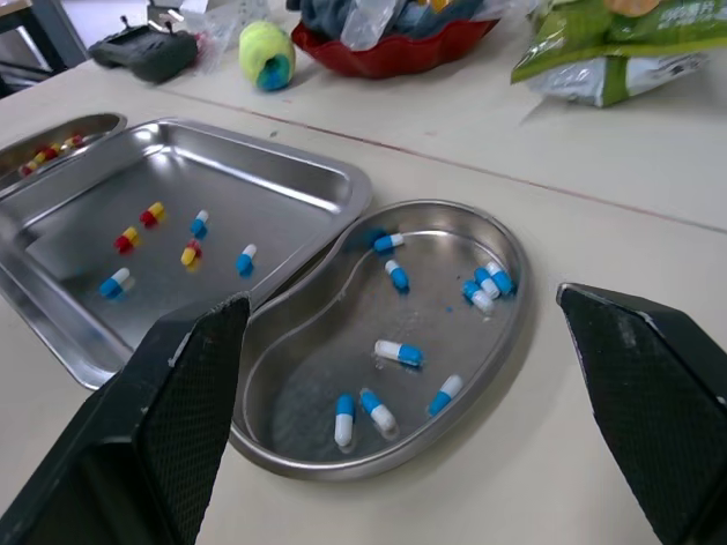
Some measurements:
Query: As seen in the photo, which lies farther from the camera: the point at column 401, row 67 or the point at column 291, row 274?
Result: the point at column 401, row 67
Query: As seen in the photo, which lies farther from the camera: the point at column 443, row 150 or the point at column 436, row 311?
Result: the point at column 443, row 150
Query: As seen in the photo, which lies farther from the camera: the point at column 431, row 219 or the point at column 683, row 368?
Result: the point at column 431, row 219
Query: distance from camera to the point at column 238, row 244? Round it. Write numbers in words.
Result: thirty-two centimetres
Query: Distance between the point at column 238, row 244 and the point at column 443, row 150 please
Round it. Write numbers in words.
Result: seventeen centimetres
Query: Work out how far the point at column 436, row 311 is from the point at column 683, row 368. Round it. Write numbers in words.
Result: eighteen centimetres
